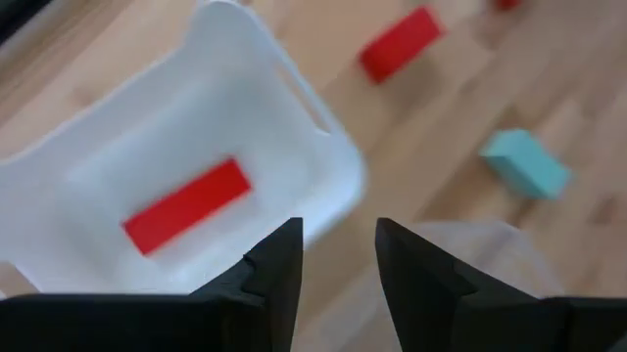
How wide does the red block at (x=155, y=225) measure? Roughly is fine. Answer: 30 mm
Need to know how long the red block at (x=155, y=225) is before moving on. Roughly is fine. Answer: 94 mm
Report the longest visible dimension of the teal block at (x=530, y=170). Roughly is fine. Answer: 75 mm
